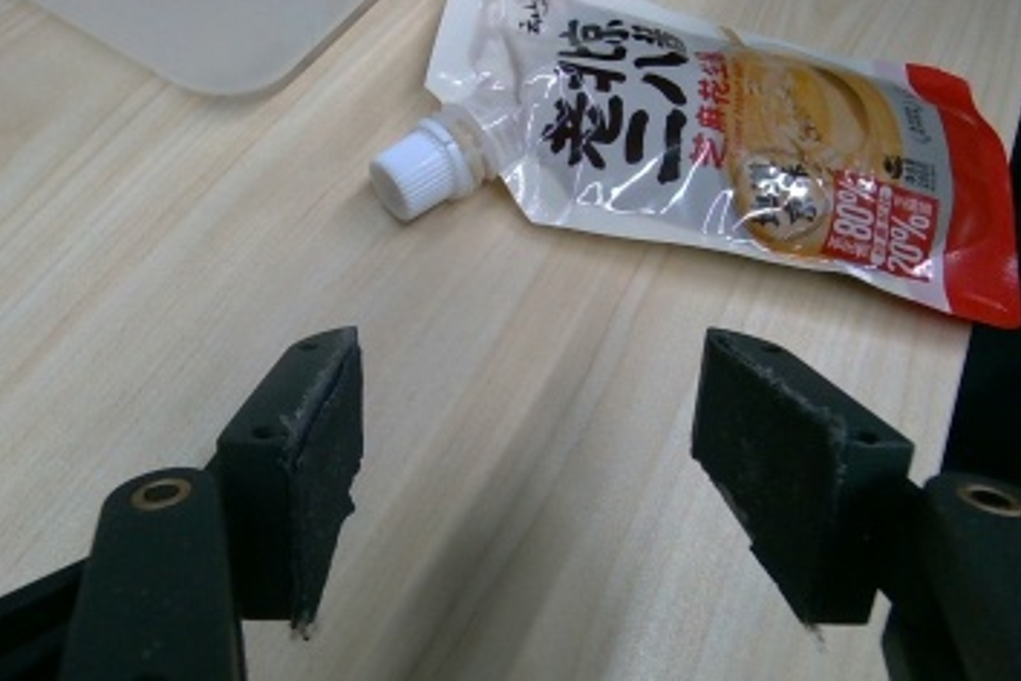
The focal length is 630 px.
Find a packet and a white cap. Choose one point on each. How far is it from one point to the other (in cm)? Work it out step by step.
Packet: at (664, 128), depth ≈ 15.9 cm
White cap: at (419, 168), depth ≈ 15.0 cm
Difference across the image ≈ 6.3 cm
Depth difference = 15.9 - 15.0 = 0.9 cm
Straight-line distance = sqrt(difference across the image^2 + depth difference^2) = sqrt(6.3^2 + 0.9^2) = 6.4 cm
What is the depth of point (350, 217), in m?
0.161
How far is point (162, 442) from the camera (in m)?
0.134
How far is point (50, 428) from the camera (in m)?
0.133
